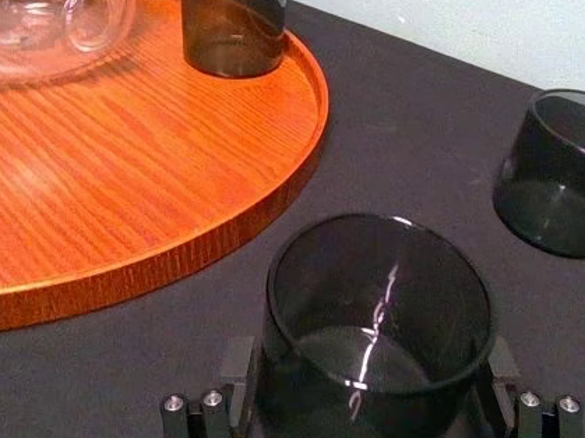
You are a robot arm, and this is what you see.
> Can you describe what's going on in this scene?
A gripper is positioned around a dark, see-through cup on a dark surface. A similar cup stands off to the right, and a round orange-brown wooden tray on the left holds a brownish cup and a clear glass piece with a handle. A pale surface shows in the top right corner.
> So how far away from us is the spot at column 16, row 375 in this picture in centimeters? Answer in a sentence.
The spot at column 16, row 375 has a depth from the camera of 19.4 centimetres.
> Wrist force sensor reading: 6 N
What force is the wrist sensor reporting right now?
6 N
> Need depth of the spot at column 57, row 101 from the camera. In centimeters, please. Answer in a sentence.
The z-distance from the camera to the spot at column 57, row 101 is 31.8 centimetres.
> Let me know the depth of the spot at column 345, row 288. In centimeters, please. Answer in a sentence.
The distance between the lens and the spot at column 345, row 288 is 19.2 centimetres.
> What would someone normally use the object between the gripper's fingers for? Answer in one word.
Drinking
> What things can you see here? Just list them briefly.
Dark cups, a clear glass piece with a handle, a round wooden tray, gripper fingers
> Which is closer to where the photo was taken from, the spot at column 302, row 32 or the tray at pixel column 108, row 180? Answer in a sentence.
In this photo, of the spot at column 302, row 32 and the tray at pixel column 108, row 180, the one closer to the camera is the tray at pixel column 108, row 180.
